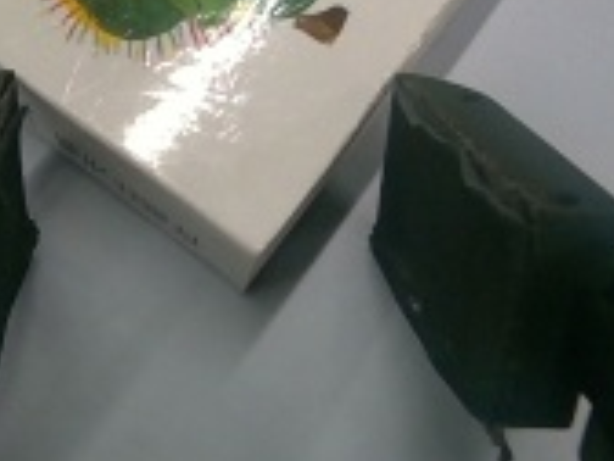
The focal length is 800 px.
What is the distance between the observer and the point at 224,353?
0.10 metres

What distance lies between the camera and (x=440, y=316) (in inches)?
3.52

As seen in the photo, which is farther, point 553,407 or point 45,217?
point 45,217

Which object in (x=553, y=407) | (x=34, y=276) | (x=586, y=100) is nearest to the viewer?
(x=553, y=407)

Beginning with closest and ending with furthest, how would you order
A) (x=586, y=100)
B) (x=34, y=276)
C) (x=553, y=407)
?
(x=553, y=407) → (x=34, y=276) → (x=586, y=100)

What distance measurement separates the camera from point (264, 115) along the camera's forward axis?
96mm

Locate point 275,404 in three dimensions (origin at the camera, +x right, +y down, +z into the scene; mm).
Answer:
(-4, 22, 104)

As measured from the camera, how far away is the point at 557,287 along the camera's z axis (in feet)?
0.25

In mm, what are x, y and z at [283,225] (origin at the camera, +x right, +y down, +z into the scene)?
(-3, -1, 92)

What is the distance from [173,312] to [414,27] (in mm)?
48

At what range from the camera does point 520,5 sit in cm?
13.0

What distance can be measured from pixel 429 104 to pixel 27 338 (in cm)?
5.8

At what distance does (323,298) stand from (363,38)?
34 millimetres

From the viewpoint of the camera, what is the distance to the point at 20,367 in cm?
9.9

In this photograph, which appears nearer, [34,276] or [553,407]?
[553,407]

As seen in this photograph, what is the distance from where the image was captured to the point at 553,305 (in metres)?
0.08

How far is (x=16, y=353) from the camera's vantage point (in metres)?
0.10

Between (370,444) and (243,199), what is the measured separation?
35 mm

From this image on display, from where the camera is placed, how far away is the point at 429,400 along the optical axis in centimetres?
10.7

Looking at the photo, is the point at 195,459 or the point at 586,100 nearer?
the point at 195,459

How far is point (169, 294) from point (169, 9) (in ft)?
0.12

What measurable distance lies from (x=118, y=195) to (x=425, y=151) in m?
0.04

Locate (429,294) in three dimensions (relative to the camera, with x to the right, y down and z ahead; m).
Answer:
(0.013, 0.007, 0.092)
